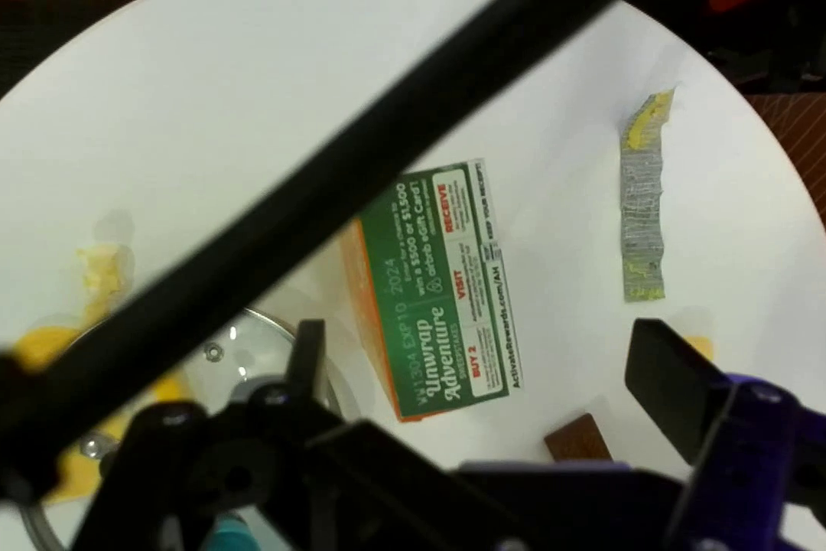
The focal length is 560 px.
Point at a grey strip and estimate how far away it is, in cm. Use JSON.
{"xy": [642, 207], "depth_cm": 34.1}
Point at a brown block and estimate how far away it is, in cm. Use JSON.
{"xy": [577, 441], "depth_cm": 35.0}
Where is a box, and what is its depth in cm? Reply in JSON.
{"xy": [444, 298], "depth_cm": 20.9}
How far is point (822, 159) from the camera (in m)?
0.664
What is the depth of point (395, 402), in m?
0.213
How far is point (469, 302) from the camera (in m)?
0.210
